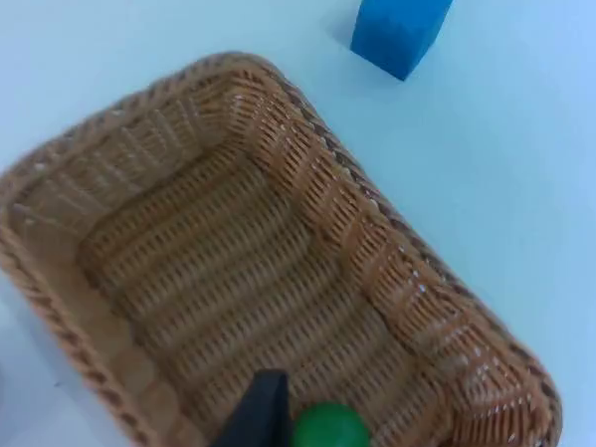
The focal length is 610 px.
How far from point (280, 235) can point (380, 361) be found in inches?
3.98

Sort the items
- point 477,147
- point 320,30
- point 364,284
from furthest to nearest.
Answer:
point 320,30
point 477,147
point 364,284

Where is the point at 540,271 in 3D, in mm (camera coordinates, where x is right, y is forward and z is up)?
(161, 405, -32)

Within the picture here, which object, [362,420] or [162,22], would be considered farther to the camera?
[162,22]

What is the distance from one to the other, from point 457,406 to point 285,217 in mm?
157

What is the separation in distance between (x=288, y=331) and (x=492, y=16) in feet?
1.000

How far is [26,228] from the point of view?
33.5 cm

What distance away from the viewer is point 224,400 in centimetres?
34.8

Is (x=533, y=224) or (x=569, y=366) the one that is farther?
(x=533, y=224)

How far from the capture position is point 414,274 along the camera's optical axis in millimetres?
345

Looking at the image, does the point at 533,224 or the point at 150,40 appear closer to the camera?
the point at 533,224

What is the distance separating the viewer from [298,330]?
14.54 inches

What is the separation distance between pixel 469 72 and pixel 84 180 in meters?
0.290

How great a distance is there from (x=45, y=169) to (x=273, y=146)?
0.448 feet

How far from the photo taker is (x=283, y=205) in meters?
0.402

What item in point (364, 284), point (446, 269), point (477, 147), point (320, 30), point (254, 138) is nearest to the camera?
point (446, 269)

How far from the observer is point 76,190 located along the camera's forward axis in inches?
14.22

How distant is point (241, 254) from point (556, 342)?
208 millimetres

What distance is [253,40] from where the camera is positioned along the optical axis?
18.23 inches

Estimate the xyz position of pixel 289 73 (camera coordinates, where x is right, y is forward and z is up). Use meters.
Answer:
(-0.007, 0.454, 0.111)

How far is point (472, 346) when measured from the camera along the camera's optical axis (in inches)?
13.30

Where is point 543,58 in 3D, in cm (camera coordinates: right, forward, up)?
(19.0, 47.8, 12.8)

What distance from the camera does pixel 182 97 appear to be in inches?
14.45
